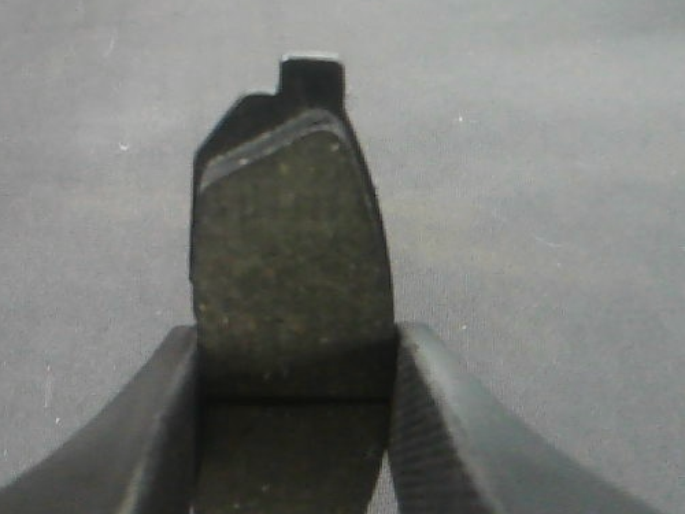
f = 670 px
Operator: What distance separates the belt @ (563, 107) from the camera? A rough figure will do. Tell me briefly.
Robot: Depth: 59 cm.
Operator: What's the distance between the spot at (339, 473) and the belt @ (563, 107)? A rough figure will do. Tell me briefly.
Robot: I'd say 53 cm.
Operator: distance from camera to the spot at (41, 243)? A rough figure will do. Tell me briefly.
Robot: Looks like 43 cm.
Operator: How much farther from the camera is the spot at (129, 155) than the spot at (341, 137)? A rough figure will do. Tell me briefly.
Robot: Depth difference is 40 cm.
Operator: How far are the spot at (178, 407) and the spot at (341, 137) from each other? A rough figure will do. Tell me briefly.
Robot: My estimate is 5 cm.
